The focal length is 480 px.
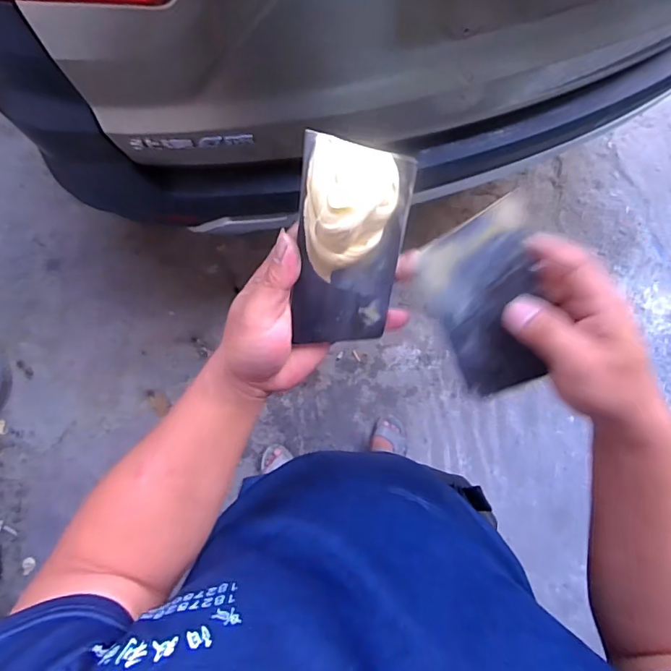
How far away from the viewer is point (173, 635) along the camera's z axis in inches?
9.49

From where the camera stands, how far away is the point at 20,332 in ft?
4.82

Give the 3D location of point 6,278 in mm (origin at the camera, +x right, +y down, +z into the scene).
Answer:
(-1024, -177, 1491)

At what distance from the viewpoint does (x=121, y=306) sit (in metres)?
1.54

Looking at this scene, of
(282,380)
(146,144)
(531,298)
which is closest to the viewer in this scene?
(531,298)

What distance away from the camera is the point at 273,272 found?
0.974ft

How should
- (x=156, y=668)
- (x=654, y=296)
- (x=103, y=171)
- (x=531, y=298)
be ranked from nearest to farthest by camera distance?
(x=156, y=668) → (x=531, y=298) → (x=103, y=171) → (x=654, y=296)

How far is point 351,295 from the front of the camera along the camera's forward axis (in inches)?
13.06

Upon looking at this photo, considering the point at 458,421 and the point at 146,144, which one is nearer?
the point at 146,144

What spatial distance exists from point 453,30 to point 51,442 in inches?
57.73

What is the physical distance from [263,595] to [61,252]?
157.5 cm

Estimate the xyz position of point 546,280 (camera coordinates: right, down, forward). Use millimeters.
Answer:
(139, -36, 315)

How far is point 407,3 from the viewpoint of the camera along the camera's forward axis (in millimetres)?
655

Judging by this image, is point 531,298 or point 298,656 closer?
point 298,656

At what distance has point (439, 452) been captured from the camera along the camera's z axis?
140.1cm

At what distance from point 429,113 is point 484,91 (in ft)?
0.29

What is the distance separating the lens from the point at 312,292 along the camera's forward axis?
321 mm

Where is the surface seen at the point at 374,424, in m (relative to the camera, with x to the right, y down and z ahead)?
(0.113, 0.255, 1.369)

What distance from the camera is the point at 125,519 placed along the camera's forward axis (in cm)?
34.6

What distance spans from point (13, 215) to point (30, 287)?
236 mm

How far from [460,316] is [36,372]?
156.4cm

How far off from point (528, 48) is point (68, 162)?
32.17 inches
